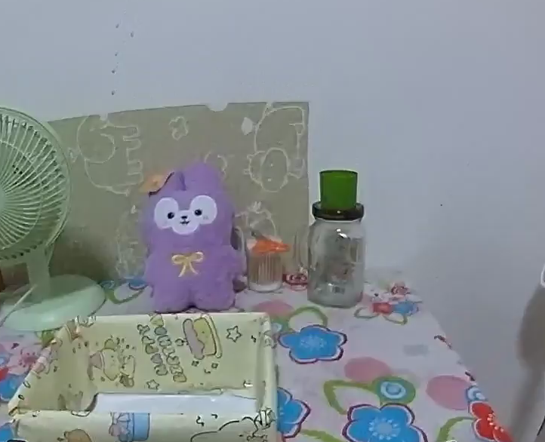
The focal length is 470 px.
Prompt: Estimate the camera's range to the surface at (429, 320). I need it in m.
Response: roughly 0.60m

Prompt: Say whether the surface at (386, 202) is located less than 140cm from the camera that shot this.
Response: yes

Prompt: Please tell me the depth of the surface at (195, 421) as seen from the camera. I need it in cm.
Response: roughly 28cm

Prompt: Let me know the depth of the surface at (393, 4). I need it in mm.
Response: roughly 673mm

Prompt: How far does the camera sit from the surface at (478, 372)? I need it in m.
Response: roughly 0.85m

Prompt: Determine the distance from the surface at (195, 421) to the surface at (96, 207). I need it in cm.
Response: roughly 54cm

